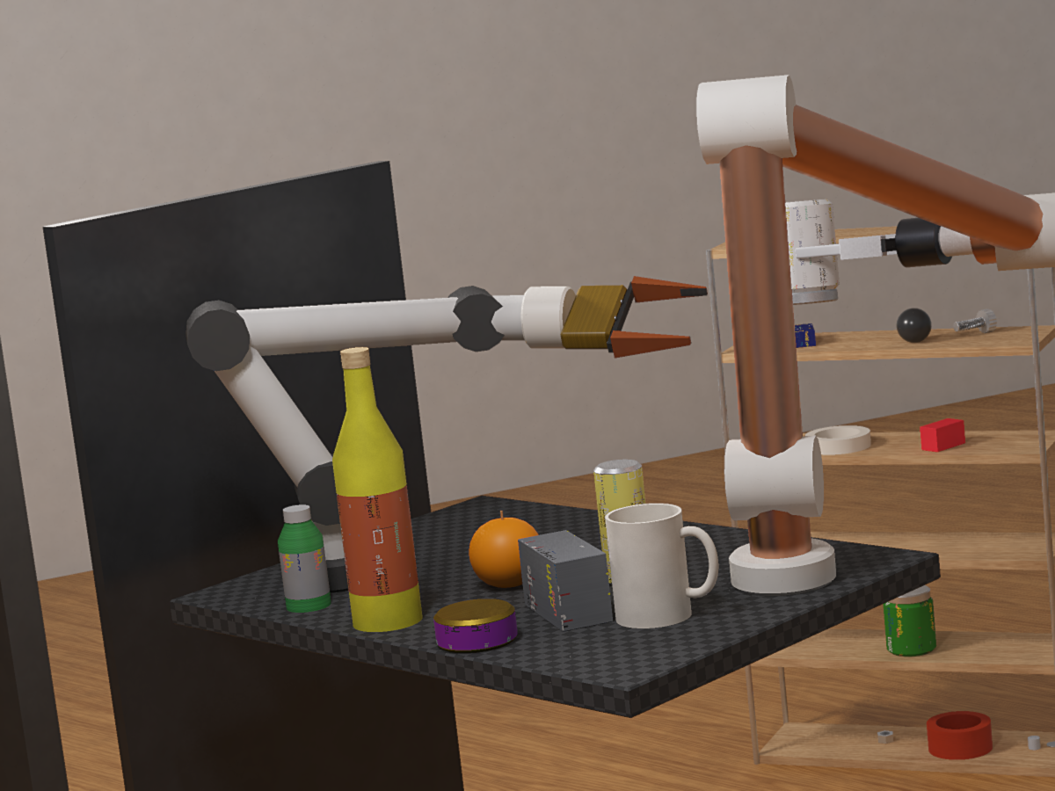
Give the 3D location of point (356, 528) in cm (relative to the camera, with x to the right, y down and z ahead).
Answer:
(-18.2, 14.2, 258.7)

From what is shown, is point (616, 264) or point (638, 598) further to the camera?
point (616, 264)

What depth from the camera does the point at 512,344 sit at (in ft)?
20.755

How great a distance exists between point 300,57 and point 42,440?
1134 millimetres

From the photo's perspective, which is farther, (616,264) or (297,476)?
(616,264)

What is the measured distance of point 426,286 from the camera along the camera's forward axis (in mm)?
6218

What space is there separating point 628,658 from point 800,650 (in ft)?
5.794

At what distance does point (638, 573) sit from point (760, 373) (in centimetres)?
25.3

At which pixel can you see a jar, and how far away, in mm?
[811,233], 2975 mm

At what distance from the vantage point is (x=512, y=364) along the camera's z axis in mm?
6333

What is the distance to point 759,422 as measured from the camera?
2570 mm

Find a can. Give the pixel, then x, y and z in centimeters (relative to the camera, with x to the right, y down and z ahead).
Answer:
(476, 626), at (-5.3, 23.6, 248.3)

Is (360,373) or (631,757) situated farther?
(631,757)

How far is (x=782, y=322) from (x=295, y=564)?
0.607m

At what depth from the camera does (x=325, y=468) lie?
275.8 cm

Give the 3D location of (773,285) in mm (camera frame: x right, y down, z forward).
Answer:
(258, -116, 2554)

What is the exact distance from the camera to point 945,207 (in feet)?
8.920

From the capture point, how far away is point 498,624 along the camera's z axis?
8.173 feet

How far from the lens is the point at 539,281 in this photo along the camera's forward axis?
6.328m
